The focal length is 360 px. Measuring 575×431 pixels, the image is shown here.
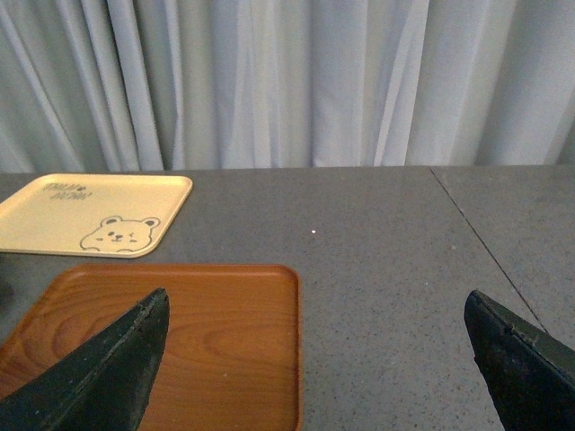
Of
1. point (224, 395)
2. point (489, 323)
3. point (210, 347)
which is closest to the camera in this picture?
point (489, 323)

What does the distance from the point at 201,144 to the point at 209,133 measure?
2.8cm

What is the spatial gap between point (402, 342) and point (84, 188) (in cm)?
60.2

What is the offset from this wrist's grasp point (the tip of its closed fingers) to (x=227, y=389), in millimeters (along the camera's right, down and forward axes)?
(-63, 134, 228)

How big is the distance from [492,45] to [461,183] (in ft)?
0.778

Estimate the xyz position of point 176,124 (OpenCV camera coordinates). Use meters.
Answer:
(-0.206, -0.177, 0.662)

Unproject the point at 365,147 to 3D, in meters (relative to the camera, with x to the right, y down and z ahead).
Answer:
(0.148, -0.138, 0.682)

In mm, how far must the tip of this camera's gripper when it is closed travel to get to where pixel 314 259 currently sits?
386

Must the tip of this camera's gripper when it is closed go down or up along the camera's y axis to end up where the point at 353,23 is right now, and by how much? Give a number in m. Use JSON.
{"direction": "up", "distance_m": 0.323}

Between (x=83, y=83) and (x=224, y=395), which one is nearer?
(x=224, y=395)

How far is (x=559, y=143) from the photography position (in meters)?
0.686

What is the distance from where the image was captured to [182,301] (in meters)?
0.421

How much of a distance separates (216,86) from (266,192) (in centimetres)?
20.5

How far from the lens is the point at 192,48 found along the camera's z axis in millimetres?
597

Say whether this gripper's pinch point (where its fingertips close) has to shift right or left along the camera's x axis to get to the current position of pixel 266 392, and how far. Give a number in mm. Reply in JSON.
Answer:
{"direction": "left", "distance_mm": 27}

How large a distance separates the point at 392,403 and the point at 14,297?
0.446 metres

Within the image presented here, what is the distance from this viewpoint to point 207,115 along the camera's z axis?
0.668 metres

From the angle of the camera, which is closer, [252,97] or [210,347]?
[210,347]

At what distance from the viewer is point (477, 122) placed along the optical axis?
0.679 m

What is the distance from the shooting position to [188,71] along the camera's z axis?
24.30 inches

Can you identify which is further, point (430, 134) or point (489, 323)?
point (430, 134)

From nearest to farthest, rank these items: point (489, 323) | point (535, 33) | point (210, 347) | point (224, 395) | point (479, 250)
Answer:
point (489, 323), point (224, 395), point (210, 347), point (479, 250), point (535, 33)

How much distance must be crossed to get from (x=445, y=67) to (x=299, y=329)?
1.624 feet

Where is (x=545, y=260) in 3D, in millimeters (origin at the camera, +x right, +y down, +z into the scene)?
(346, 55, 475)

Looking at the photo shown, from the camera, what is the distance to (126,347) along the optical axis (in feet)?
0.251

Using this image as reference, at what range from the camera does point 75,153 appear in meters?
0.706

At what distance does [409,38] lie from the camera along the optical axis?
55.4 centimetres
